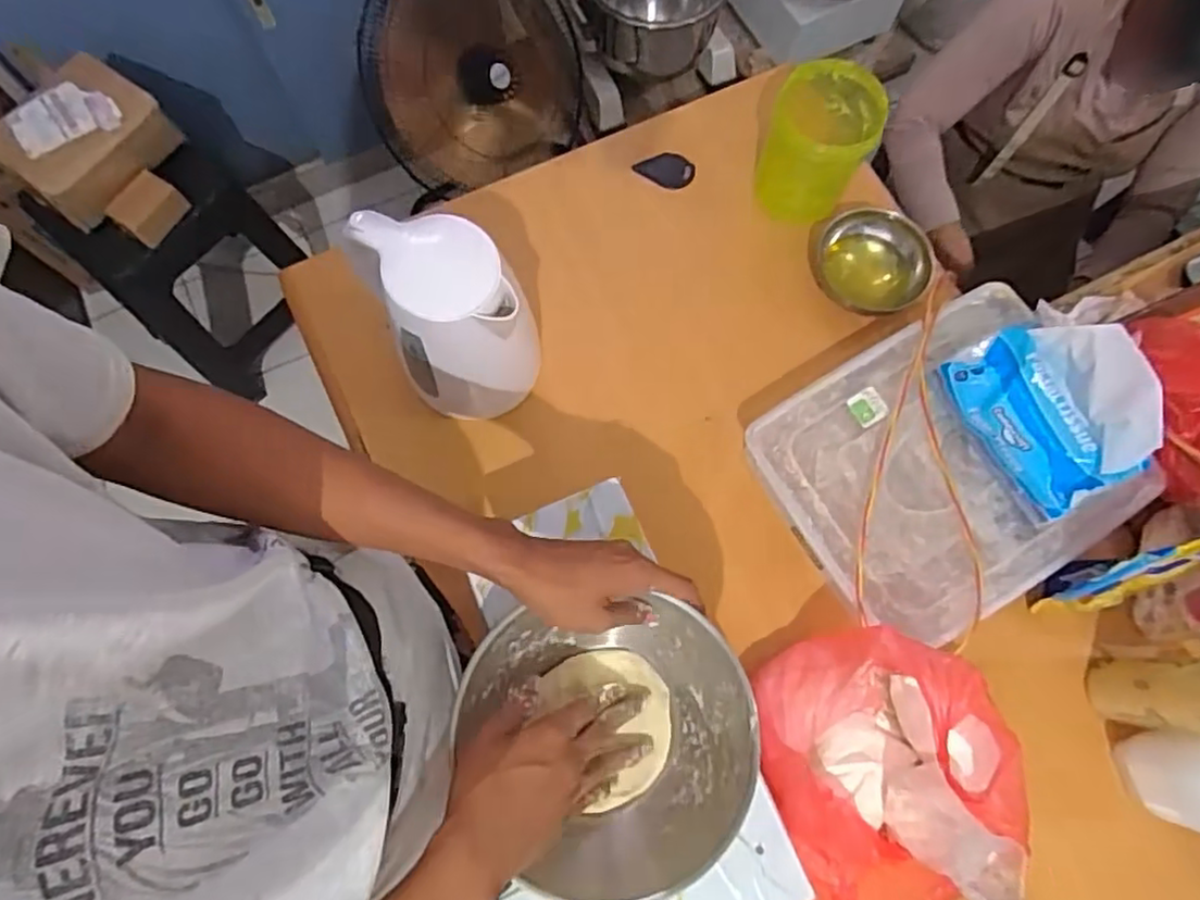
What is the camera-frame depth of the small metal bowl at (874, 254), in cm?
82.2
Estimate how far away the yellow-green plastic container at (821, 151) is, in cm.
81.8
